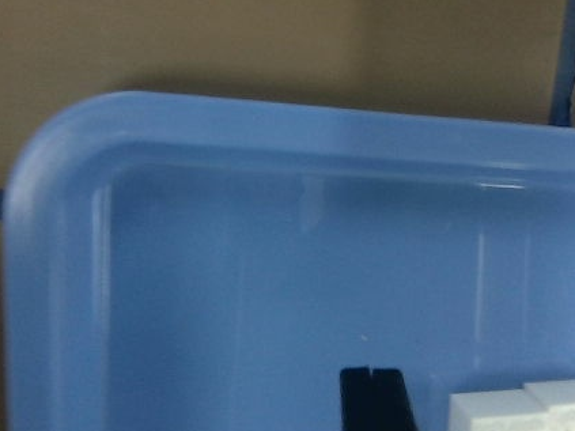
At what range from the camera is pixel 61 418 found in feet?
0.649

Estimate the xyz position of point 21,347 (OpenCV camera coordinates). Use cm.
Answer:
(-7.6, 3.8, 18.8)

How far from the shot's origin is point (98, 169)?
0.190 m

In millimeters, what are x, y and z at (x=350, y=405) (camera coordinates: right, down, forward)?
(14, 41, 139)

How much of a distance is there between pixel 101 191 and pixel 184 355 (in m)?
0.067

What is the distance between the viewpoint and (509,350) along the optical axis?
0.830ft

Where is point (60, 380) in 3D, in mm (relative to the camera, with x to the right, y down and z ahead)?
(-68, 49, 195)

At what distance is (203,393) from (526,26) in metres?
0.179

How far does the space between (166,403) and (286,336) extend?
4.9cm

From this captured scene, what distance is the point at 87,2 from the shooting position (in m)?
0.200

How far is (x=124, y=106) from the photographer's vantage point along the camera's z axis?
0.177 metres

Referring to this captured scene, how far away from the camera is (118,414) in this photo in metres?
0.232

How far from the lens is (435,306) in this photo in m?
0.243

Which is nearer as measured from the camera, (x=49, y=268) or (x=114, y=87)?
(x=49, y=268)

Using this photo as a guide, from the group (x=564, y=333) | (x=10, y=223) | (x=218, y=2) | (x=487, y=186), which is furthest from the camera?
(x=564, y=333)

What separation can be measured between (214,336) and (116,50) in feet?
0.342

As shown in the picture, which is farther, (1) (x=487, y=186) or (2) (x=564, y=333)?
(2) (x=564, y=333)

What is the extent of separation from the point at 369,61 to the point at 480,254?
0.283 feet

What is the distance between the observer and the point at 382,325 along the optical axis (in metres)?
0.241

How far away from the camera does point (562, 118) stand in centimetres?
23.5

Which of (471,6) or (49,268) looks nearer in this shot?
(49,268)

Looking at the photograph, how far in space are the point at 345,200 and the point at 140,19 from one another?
9.3 centimetres

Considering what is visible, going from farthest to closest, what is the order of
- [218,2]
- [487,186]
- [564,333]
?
[564,333] > [487,186] > [218,2]
